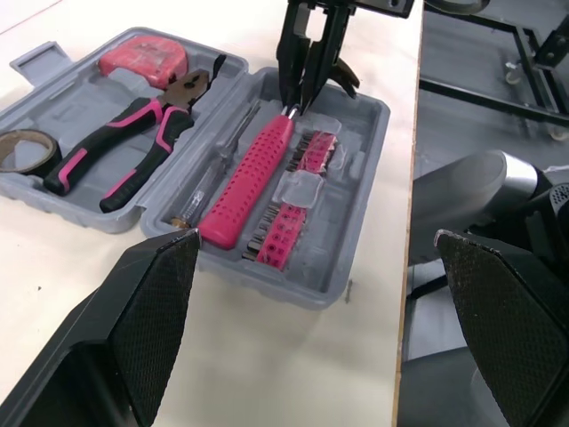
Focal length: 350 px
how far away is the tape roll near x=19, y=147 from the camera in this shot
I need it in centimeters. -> 22.1 centimeters
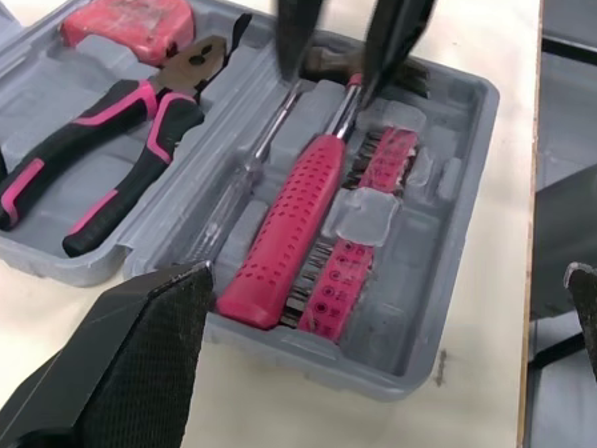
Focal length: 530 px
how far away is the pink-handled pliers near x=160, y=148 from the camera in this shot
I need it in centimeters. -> 24.3 centimeters
